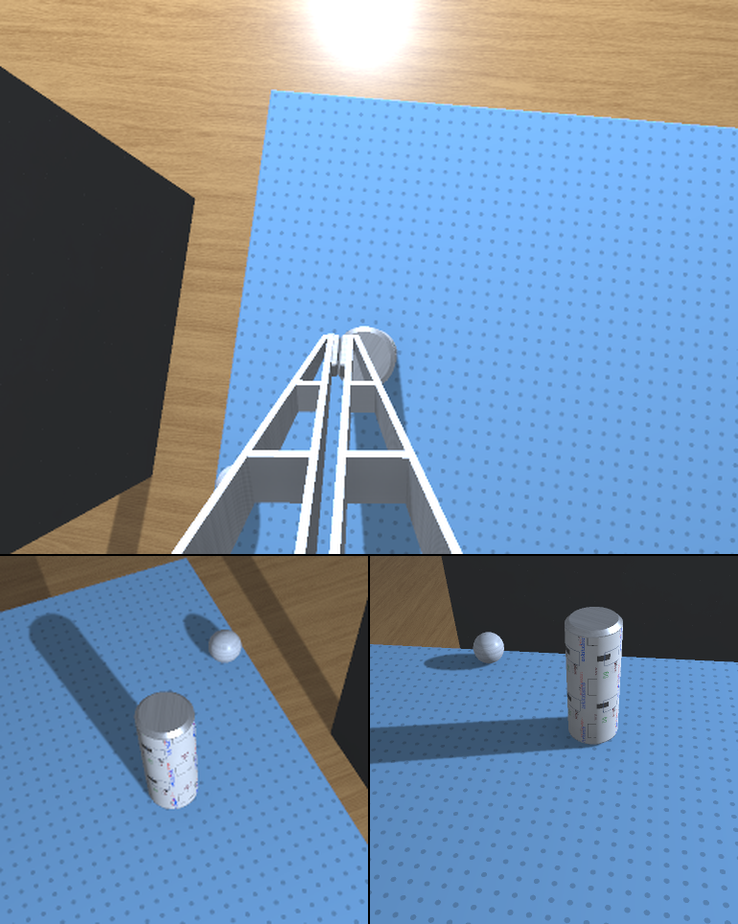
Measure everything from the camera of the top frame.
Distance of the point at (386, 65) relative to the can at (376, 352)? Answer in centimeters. They're about 103.7 centimeters apart.
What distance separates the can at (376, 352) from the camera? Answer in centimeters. Its depth is about 44.3 centimeters.
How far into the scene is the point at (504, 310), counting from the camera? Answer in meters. 0.572 meters, roughly.
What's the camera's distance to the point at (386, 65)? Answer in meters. Close to 1.299 meters.
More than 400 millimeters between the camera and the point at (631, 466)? yes
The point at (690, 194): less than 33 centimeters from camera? no
